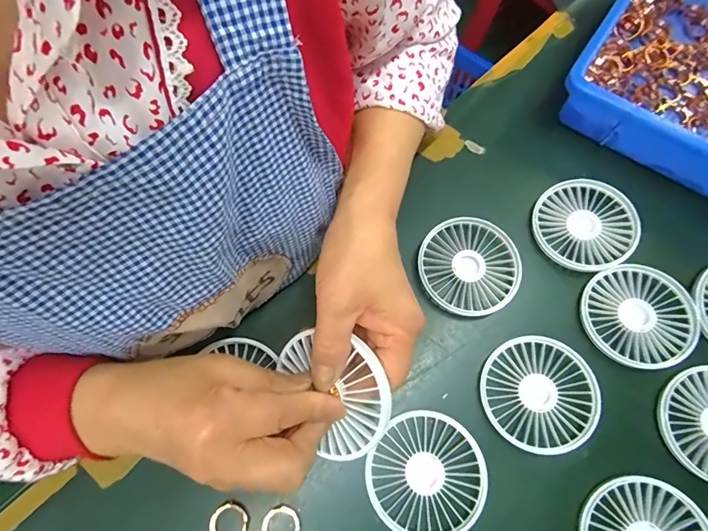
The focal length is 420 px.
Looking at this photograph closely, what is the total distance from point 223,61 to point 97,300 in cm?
13.7

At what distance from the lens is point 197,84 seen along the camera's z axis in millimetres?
183

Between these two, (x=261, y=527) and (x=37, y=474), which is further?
(x=261, y=527)

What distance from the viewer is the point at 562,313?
35.9cm

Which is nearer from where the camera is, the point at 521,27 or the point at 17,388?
the point at 17,388

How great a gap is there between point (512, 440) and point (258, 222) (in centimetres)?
25.2

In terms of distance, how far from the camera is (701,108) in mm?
413

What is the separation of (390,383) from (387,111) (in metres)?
0.19

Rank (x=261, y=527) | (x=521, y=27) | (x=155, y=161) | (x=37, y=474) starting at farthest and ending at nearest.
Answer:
(x=521, y=27) > (x=261, y=527) > (x=37, y=474) > (x=155, y=161)

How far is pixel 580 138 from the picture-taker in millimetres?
421

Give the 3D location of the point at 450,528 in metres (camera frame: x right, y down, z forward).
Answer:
(0.070, 0.191, 0.304)

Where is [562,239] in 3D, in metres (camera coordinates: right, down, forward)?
(0.194, -0.024, 0.388)

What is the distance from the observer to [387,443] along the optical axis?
1.081 ft

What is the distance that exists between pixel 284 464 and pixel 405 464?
0.13m

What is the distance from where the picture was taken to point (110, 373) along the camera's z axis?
0.25 metres

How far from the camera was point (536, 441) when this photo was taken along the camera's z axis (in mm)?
322

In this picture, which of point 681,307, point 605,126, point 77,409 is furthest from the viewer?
point 605,126

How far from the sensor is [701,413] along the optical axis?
33.1 centimetres

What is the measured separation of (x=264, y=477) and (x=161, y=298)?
11.2 cm

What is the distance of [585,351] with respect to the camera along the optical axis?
34.1cm

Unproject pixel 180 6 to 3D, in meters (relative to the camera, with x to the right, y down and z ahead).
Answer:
(-0.067, -0.100, 0.161)

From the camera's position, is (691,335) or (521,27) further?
(521,27)

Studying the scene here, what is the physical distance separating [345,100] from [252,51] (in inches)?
3.00
